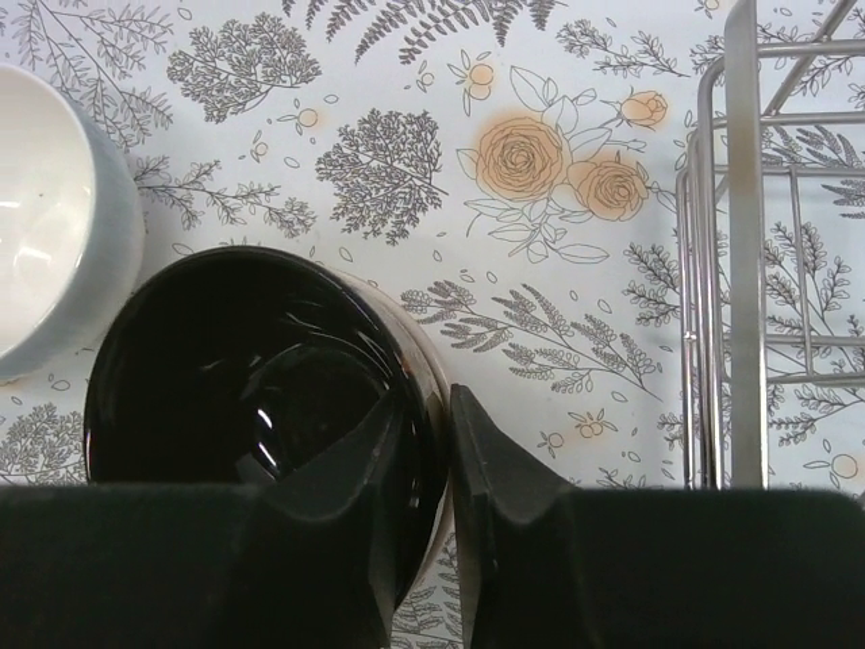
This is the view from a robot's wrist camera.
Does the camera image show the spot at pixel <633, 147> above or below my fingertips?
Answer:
In the camera image, the spot at pixel <633, 147> is above the fingertips.
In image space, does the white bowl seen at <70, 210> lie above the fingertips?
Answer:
Yes.
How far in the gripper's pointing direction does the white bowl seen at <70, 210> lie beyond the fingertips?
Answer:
0.112 m from the fingertips.
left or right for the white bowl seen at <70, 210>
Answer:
left
